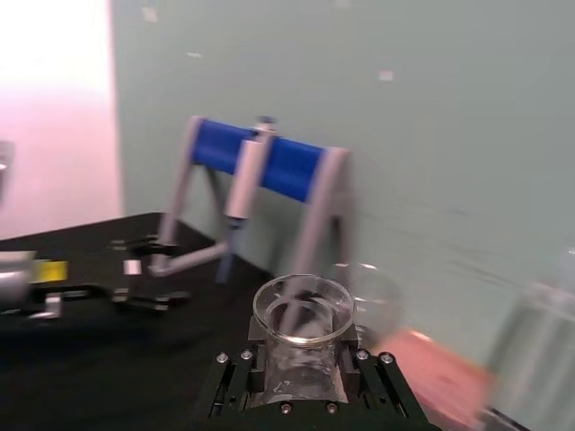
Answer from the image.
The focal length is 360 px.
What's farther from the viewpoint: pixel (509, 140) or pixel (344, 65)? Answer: Pixel (344, 65).
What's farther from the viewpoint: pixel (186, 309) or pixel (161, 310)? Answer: Pixel (186, 309).
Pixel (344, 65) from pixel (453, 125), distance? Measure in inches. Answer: 6.6 in.
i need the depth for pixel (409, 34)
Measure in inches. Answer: 16.0 in.
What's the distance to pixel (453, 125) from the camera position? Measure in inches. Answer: 15.5 in.
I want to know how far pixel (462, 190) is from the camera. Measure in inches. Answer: 15.8 in.
